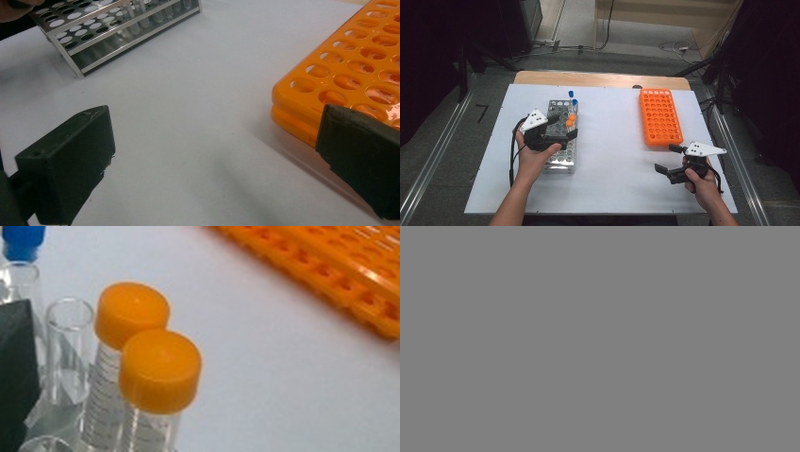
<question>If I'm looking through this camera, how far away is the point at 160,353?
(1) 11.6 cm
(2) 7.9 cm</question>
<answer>1</answer>
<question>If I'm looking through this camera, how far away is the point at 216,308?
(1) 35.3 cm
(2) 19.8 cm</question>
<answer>1</answer>
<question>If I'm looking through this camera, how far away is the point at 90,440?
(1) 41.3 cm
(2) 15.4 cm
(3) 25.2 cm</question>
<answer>2</answer>
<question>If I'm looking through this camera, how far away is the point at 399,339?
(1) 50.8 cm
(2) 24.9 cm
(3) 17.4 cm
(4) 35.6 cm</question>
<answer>4</answer>
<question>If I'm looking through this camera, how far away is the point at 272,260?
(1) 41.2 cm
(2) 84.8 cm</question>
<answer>1</answer>
